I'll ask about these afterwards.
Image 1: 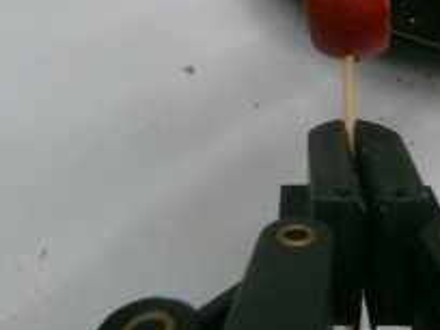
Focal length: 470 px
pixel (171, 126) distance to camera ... 17.2 cm
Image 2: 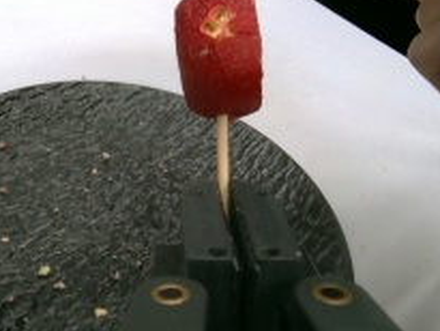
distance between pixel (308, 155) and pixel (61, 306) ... 20.1 cm
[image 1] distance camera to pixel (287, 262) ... 6.6 cm
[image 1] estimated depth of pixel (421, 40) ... 15.4 cm
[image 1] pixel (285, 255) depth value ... 6.7 cm
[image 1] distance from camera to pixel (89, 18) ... 20.8 cm
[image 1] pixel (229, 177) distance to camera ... 15.9 cm
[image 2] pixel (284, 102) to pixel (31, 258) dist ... 24.0 cm
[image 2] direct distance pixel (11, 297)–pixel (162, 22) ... 30.3 cm
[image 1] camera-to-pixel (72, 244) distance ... 15.1 cm
